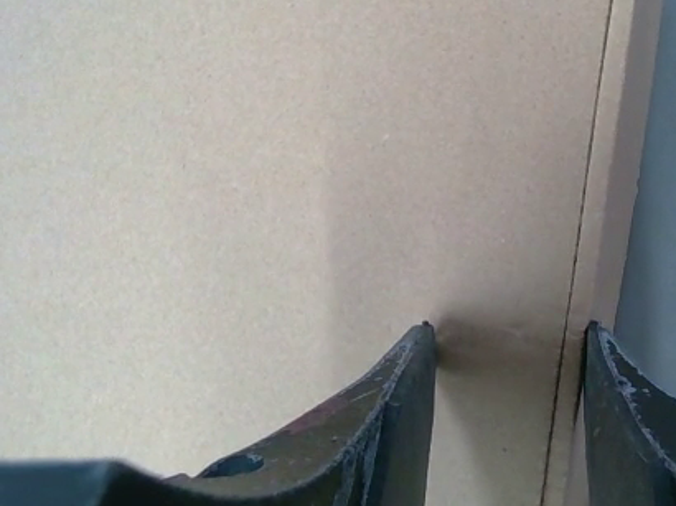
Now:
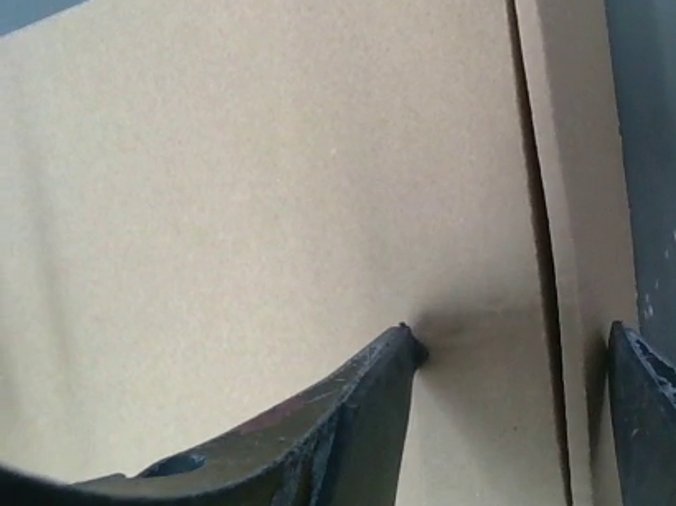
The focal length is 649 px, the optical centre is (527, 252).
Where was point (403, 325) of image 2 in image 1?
moved
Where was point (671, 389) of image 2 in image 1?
on the gripper
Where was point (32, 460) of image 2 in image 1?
out of view
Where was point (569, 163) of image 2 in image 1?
moved
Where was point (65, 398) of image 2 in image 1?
out of view
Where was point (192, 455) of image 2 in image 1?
on the gripper
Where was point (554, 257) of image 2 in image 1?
moved
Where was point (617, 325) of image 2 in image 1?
on the gripper
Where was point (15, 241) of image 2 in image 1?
out of view
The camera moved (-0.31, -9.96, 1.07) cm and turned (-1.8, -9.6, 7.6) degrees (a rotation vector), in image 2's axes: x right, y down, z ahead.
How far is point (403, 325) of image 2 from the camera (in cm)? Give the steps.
In image 1: it moved, so can't triangulate
Depth ~ 14.6 cm
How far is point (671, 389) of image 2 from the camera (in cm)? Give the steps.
In image 1: it moves with the camera, so can't triangulate
Depth ~ 10.5 cm
